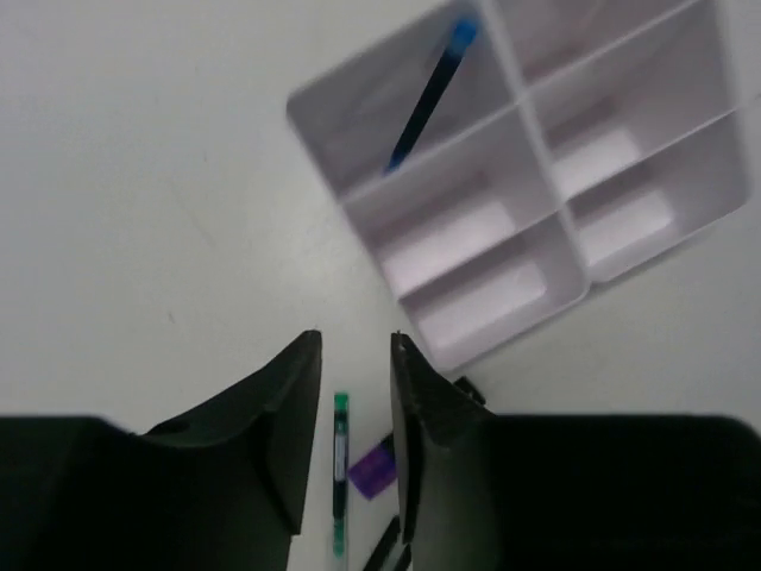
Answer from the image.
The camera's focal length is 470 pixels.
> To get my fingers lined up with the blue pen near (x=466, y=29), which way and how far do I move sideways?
right by 0.046 metres
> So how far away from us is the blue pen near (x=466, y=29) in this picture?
0.203 metres
